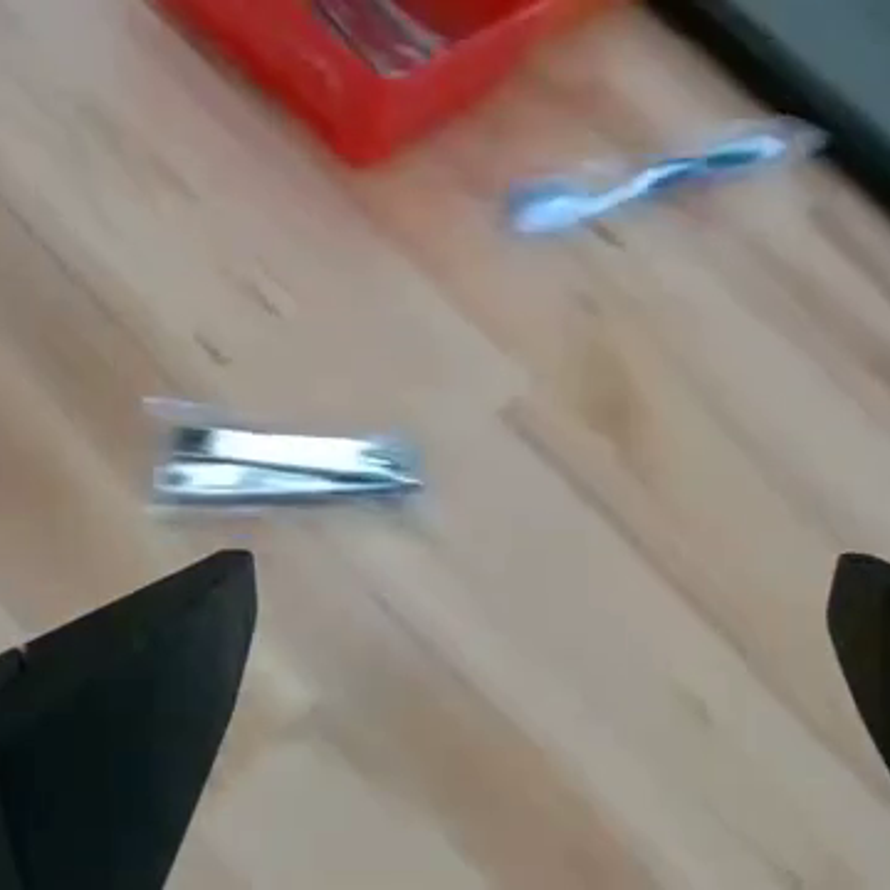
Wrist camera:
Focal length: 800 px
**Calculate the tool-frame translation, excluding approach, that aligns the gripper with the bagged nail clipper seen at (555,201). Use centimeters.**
The gripper should go 2.4 centimetres to the right and 3.5 centimetres up.

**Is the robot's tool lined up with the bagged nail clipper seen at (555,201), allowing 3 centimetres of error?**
No

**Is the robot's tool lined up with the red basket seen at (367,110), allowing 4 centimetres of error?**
No

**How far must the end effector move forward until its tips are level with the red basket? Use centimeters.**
I'd say 21.2 centimetres.

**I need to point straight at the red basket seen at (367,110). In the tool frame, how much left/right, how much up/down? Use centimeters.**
In the gripper frame, pointing the fingers straight at the red basket seen at (367,110) calls for a shift of 4.8 centimetres to the left and 6.9 centimetres up.

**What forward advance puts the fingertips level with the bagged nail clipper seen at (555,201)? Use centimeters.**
Looks like 25.4 centimetres.

